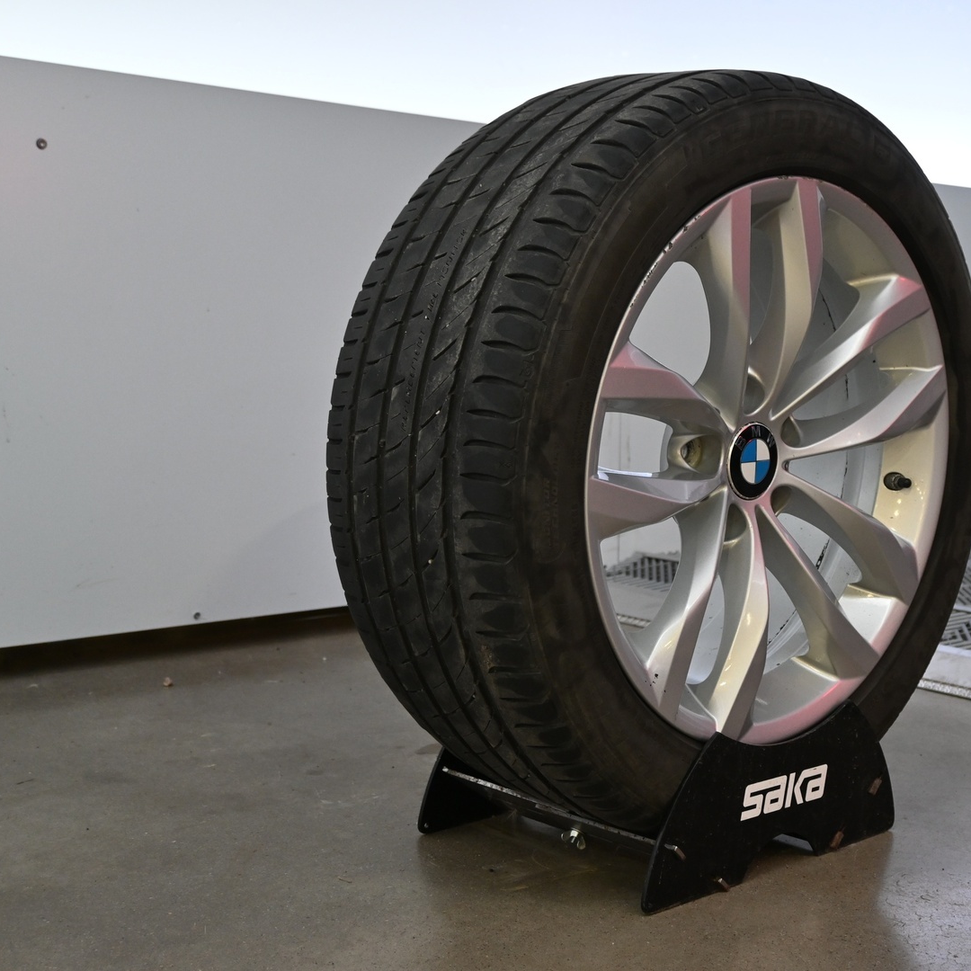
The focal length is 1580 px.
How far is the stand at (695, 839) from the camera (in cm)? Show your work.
Opposite edges: (421, 833), (891, 779)
Actual size ≈ 44.6 cm
Apparent size = sqrt((891 - 421)^2 + (833 - 779)^2) = 473 px
Distance = focal length * actual size / apparent size = 1580 * 44.6 / 473 = 149.0 cm
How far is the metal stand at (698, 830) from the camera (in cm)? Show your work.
Opposite edges: (418, 830), (890, 775)
Actual size ≈ 44.8 cm
Apparent size = sqrt((890 - 418)^2 + (830 - 775)^2) = 475 px
Distance = focal length * actual size / apparent size = 1580 * 44.8 / 475 = 149.0 cm
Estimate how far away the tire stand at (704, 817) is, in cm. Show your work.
Opposite edges: (418, 829), (888, 772)
Actual size ≈ 44.6 cm
Apparent size = sqrt((888 - 418)^2 + (829 - 772)^2) = 473 px
Distance = focal length * actual size / apparent size = 1580 * 44.6 / 473 = 149.0 cm
